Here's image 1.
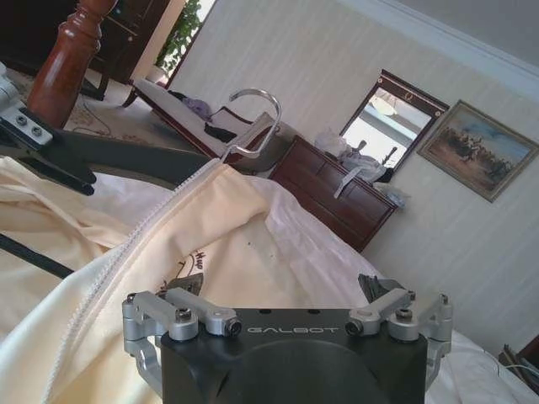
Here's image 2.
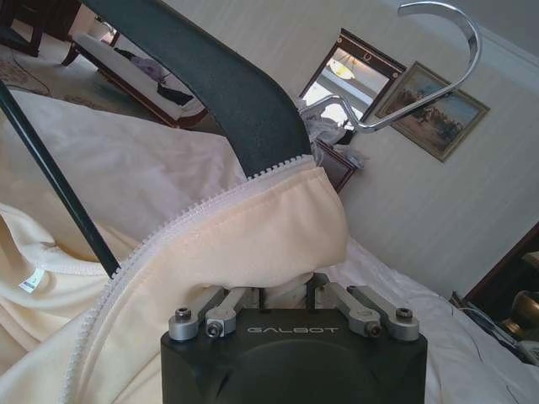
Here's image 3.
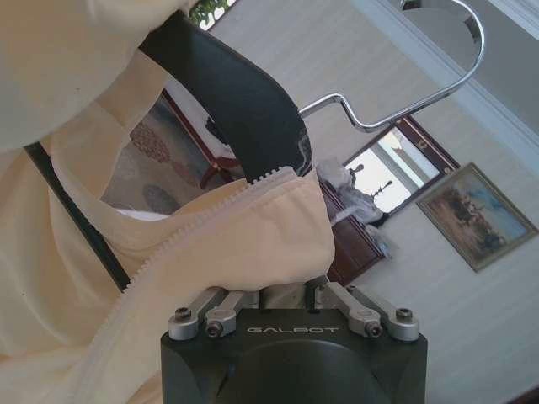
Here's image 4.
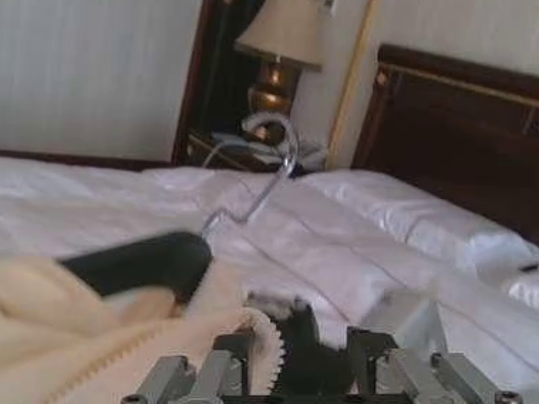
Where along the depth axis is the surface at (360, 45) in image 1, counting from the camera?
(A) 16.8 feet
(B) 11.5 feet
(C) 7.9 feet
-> (B)
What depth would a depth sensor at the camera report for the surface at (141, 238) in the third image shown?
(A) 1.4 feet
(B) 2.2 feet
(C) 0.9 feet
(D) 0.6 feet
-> (D)
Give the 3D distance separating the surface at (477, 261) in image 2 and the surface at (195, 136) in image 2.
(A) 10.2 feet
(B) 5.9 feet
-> (A)
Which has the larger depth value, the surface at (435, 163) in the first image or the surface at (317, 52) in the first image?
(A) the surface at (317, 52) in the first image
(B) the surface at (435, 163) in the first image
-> (A)
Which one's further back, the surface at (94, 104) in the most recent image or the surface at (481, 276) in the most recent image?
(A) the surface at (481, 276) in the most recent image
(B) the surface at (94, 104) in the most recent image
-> (B)
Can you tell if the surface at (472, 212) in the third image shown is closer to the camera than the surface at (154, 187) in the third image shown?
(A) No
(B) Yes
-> (A)
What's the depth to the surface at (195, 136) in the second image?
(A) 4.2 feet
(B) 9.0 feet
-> (A)
